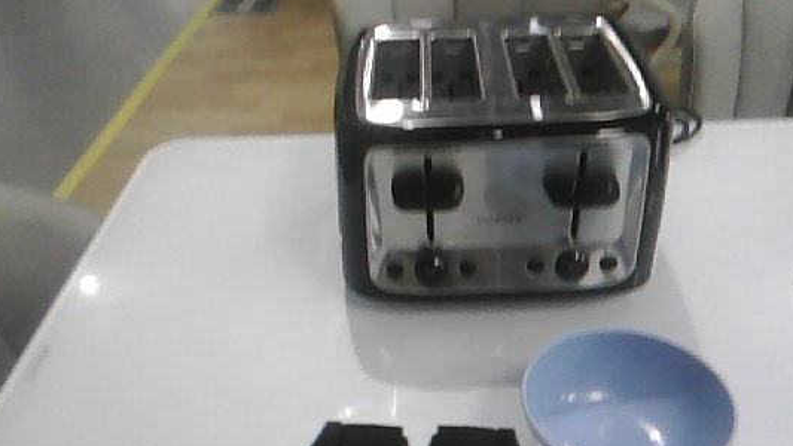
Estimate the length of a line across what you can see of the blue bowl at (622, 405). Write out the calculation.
True size ~ 13.1 cm
Opposite edges: (525, 372), (727, 439)
Size in pixels = sqrt((727 - 525)**2 + (439 - 372)**2) = 213 px
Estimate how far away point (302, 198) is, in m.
0.779
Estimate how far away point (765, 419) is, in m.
0.526
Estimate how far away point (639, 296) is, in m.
0.634
